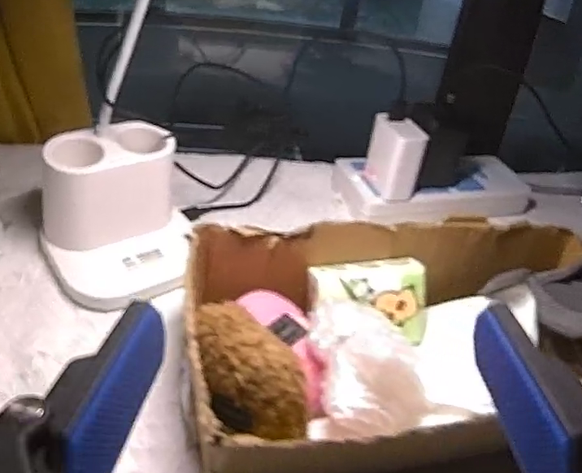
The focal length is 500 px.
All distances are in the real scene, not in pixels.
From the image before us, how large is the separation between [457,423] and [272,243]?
0.136m

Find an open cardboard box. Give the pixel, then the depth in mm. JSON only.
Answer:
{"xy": [367, 451], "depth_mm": 178}

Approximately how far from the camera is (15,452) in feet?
0.219

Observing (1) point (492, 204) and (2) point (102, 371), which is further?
(1) point (492, 204)

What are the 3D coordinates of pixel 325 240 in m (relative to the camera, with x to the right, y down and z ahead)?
(0.019, 0.002, 0.275)

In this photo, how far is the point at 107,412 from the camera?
8.7 centimetres

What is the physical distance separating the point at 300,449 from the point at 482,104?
0.473 meters

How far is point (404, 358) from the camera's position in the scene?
0.642 feet

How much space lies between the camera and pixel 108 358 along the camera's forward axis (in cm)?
9.5

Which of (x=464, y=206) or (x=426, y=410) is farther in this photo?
(x=464, y=206)

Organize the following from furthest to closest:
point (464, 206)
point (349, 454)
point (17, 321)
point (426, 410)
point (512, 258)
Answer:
point (464, 206) > point (512, 258) > point (17, 321) > point (426, 410) > point (349, 454)

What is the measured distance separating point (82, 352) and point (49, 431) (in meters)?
0.195

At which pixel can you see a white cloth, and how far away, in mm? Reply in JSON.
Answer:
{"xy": [449, 358], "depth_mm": 245}

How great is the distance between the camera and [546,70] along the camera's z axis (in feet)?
6.638

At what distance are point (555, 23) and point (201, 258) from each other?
2.312 metres

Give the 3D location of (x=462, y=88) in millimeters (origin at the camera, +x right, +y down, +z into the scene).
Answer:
(195, -167, 525)

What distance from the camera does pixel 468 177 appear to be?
0.446 m

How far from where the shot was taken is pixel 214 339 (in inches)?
7.54

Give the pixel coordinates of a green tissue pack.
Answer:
[371,297]

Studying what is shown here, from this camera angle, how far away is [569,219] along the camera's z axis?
1.520 ft

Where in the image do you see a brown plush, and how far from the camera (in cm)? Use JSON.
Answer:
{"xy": [249, 378], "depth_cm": 17.8}

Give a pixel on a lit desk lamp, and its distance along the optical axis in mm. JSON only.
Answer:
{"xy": [111, 219], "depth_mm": 301}
